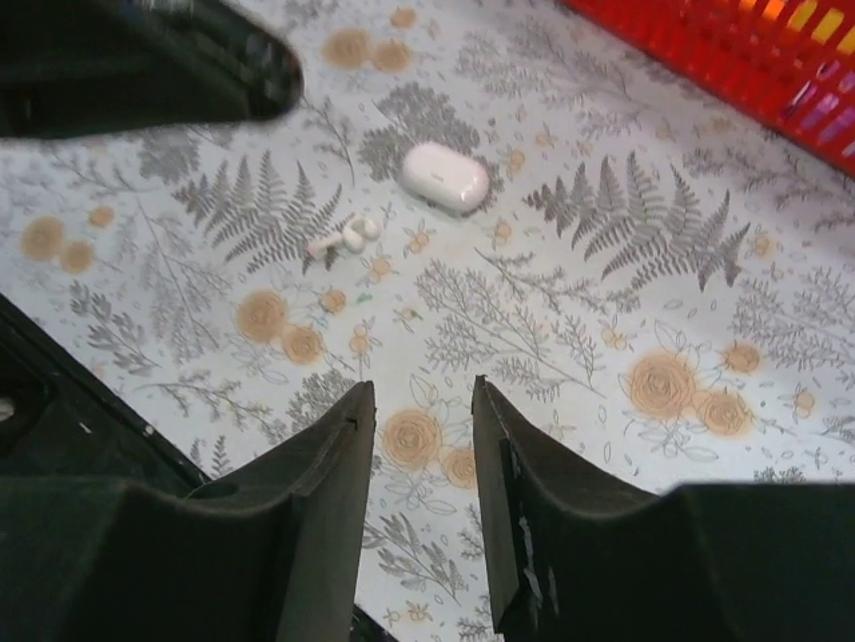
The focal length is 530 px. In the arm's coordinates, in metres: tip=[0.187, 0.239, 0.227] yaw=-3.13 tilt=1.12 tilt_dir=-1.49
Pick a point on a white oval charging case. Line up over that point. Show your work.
White oval charging case: pixel (437, 174)
Going straight down, the gripper lands at: (473, 432)
Error right in the picture ~ -0.020 m
Error up in the picture ~ 0.181 m
Picture right, in the arm's axes = (cos(yaw), sin(yaw)) = (cos(-3.13), sin(-3.13)) = (-1.000, -0.012)
Picture up, in the arm's axes = (-sin(yaw), cos(yaw)) = (0.012, -1.000)
Move = error right * picture right + error up * picture up = -0.020 * (-1.000, -0.012) + 0.181 * (0.012, -1.000) = (0.022, -0.181) m
Target = tip + move = (0.187, 0.239) + (0.022, -0.181) = (0.209, 0.058) m
Distance to move = sqrt(0.022**2 + (-0.181)**2) = 0.182 m
Lined up already (within 0.02 m)? 0.182 >= 0.02, so no
